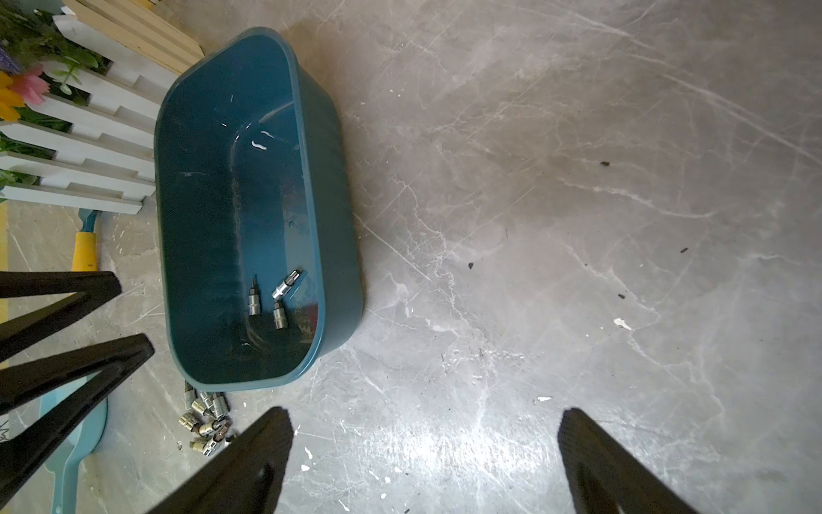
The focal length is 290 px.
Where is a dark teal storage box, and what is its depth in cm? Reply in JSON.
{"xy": [252, 188], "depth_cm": 30.0}
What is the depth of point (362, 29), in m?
0.265
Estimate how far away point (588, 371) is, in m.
0.189
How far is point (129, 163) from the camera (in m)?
0.325
